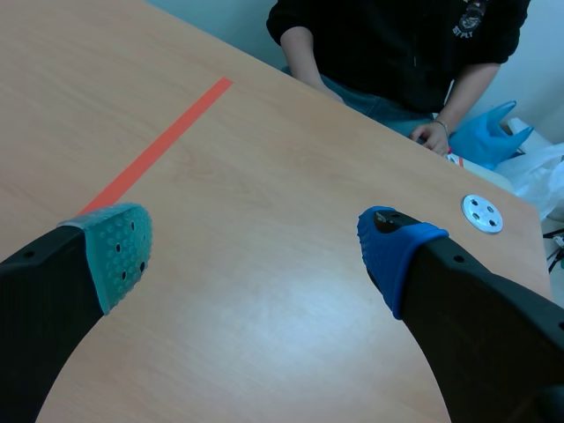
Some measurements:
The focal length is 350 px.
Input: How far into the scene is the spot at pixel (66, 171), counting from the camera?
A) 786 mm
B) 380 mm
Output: B) 380 mm
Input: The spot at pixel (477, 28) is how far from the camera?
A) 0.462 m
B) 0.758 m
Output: B) 0.758 m
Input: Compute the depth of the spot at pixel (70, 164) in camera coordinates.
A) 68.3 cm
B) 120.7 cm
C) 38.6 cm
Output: C) 38.6 cm
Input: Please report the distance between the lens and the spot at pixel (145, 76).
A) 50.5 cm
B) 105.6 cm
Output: A) 50.5 cm
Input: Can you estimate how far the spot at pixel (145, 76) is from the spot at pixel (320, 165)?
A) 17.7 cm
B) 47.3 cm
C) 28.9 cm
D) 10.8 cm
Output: C) 28.9 cm
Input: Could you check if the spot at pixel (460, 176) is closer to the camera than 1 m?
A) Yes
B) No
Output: A) Yes
